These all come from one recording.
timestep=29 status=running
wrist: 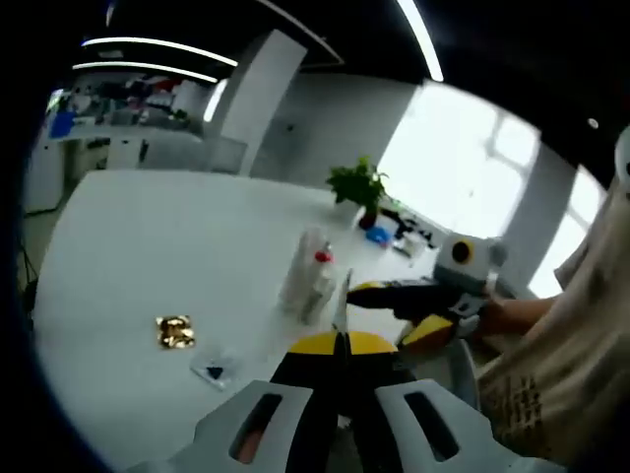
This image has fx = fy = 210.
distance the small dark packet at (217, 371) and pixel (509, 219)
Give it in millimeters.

The distance is about 2568 mm.

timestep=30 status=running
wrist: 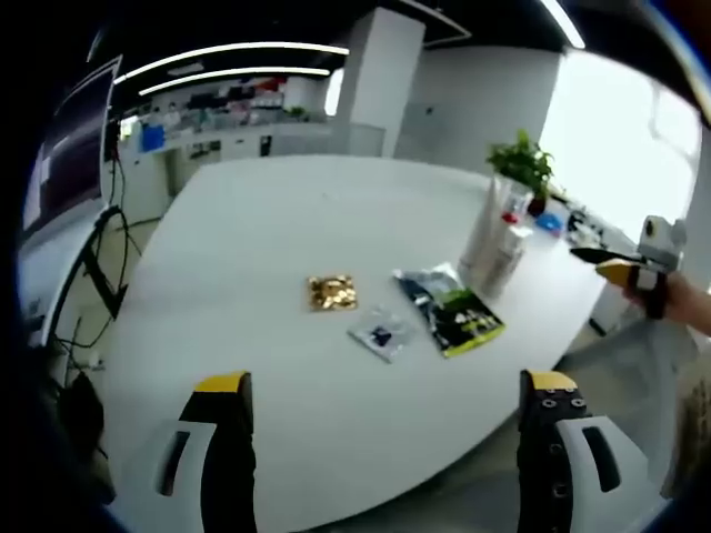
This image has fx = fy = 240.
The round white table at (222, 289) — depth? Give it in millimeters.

The round white table at (222, 289) sits about 274 mm away.

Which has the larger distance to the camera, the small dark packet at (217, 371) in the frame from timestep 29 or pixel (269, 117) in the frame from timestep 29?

Pixel (269, 117) in the frame from timestep 29 is farther.

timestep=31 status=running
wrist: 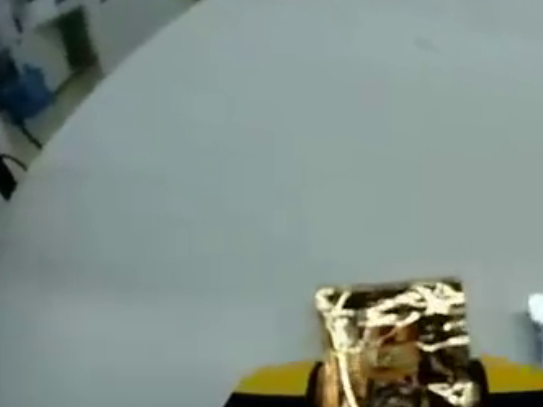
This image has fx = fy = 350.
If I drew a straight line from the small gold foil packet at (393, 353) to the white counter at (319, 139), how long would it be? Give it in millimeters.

Best guess: 165 mm.

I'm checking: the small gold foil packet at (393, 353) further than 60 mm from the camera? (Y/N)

Y

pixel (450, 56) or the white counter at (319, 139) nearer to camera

That would be the white counter at (319, 139).

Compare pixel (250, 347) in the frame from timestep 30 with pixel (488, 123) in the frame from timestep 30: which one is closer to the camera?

Pixel (250, 347) in the frame from timestep 30 sits closer.

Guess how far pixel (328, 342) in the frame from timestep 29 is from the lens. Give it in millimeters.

Around 95 mm.

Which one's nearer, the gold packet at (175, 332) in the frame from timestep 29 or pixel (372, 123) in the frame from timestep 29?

It looks like the gold packet at (175, 332) in the frame from timestep 29 is nearer.

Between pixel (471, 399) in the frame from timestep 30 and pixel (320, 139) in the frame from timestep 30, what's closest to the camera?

pixel (471, 399) in the frame from timestep 30

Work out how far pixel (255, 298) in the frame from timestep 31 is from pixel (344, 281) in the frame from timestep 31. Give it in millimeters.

It comes to 45 mm.

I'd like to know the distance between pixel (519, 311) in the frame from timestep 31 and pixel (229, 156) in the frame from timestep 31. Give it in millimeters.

approx 210 mm

